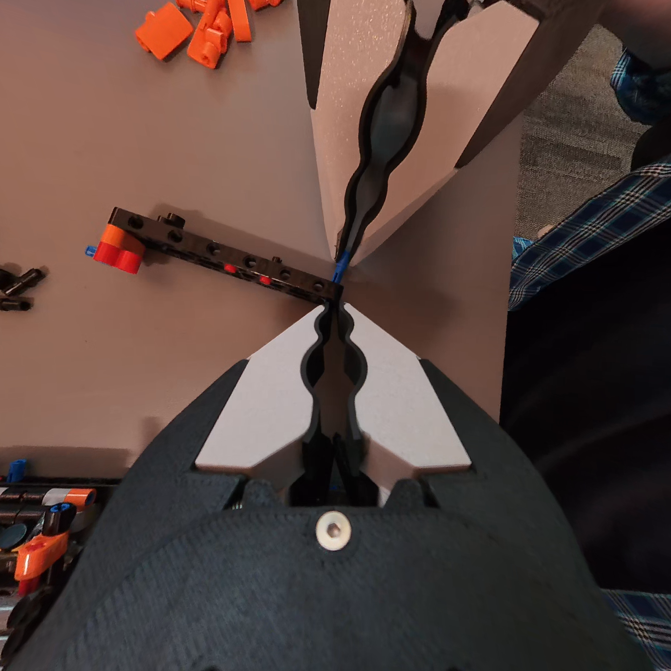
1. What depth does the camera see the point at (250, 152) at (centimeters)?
14.9 centimeters
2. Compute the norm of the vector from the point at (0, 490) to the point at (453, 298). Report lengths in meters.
0.232 meters
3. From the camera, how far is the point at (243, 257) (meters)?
0.126 meters
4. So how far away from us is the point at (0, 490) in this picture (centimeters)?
11.7 centimeters
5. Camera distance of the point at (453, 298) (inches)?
6.5 inches
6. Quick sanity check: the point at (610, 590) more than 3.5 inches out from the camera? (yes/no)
Yes
